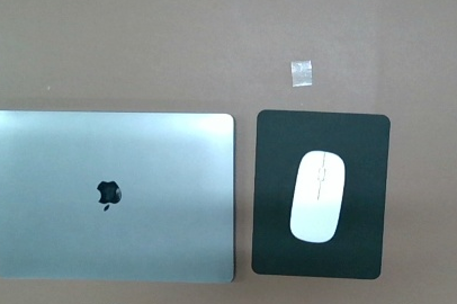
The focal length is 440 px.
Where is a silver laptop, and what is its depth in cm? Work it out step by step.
Position in the image: (106, 196)
Edges: (110, 279), (113, 113)
Size in pixels = √((113 - 110)² + (279 - 113)²) = 166 px
True size ≈ 21.0 cm
Depth = focal length × true size / size in pixels = 440 × 21.0 / 166 = 55.7 cm
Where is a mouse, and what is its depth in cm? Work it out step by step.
Position in the image: (321, 171)
Edges: (311, 242), (324, 151)
Size in pixels = √((324 - 311)² + (242 - 151)²) = 92 px
True size ≈ 11.5 cm
Depth = focal length × true size / size in pixels = 440 × 11.5 / 92 = 55.0 cm
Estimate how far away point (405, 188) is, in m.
0.539
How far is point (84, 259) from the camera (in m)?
0.548
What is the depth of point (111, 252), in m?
0.546
